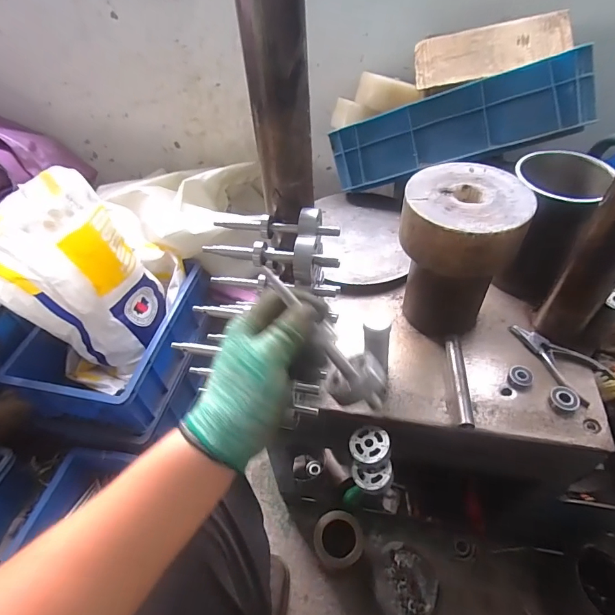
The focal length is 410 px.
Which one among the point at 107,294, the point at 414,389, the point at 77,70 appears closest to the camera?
the point at 414,389

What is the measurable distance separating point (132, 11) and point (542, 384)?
3.631ft

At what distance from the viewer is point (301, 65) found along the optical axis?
1.309 feet

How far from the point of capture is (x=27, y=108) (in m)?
1.11

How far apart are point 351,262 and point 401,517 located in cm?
53.7

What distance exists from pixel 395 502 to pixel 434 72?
82.4 centimetres

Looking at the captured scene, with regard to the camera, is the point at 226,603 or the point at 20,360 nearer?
the point at 226,603

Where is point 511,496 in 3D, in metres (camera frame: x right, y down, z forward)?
(0.397, 0.367, 0.790)

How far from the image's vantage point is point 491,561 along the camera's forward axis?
0.79m

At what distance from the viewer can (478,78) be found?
2.220 feet

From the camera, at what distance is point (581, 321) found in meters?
0.57

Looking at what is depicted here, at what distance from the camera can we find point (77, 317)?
810mm

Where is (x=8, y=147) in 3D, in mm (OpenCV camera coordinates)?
(-675, -361, 916)

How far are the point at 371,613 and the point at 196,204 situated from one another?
944 mm

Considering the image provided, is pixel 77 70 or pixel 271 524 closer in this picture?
pixel 271 524

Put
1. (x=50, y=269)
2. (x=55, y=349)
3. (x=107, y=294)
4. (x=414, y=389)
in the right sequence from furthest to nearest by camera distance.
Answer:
(x=55, y=349)
(x=107, y=294)
(x=50, y=269)
(x=414, y=389)

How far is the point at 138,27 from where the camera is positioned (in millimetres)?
932

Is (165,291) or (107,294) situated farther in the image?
(165,291)

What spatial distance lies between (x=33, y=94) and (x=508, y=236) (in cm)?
122.6

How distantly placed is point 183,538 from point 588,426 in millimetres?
493

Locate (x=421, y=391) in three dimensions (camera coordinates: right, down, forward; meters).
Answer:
(0.156, 0.116, 0.555)

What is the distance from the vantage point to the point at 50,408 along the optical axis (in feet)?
2.84

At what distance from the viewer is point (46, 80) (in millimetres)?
1034
